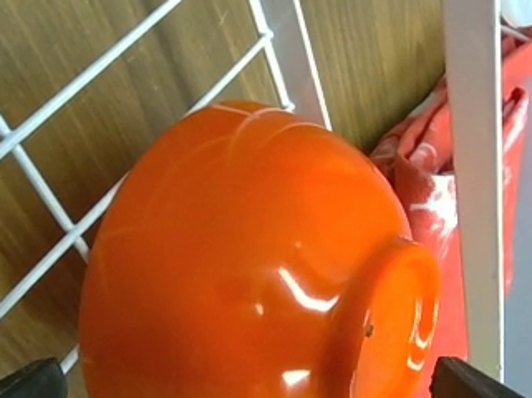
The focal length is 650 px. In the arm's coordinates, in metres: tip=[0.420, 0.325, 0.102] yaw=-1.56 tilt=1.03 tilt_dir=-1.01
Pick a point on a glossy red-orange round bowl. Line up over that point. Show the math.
Glossy red-orange round bowl: at (259, 296)
Spot straight below the gripper: (243, 373)
Error right in the picture ≈ 0.003 m
Error up in the picture ≈ 0.019 m
Picture right, in the arm's axes = (cos(yaw), sin(yaw)) = (cos(-1.56), sin(-1.56)) = (0.011, -1.000)
Picture up, in the arm's axes = (-sin(yaw), cos(yaw)) = (1.000, 0.011)
Move = error right · picture right + error up · picture up = 0.003 · (0.011, -1.000) + 0.019 · (1.000, 0.011) = (0.019, -0.003) m
Goal = tip + move = (0.420, 0.325) + (0.019, -0.003) = (0.439, 0.322) m
Distance to move = √(0.019² + (-0.003)²) = 0.019 m
Lined up before the move (within 0.02 m)? 0.019 < 0.02, so yes
